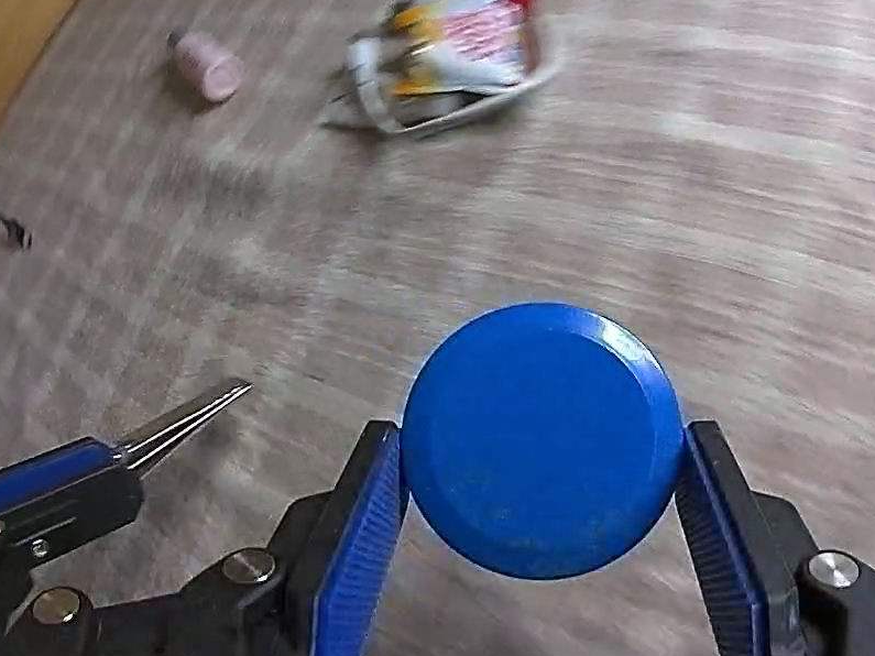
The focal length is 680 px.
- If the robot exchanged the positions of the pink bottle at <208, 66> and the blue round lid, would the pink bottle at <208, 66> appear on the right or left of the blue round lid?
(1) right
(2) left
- (1) right
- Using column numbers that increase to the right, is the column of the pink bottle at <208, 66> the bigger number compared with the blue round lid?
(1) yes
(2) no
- (2) no
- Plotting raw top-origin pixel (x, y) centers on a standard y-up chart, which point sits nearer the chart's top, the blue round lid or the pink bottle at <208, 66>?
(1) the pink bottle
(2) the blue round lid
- (2) the blue round lid
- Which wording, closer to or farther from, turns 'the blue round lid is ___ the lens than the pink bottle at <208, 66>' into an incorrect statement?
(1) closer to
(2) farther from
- (2) farther from
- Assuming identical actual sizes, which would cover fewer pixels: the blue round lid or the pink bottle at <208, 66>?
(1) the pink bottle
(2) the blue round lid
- (1) the pink bottle
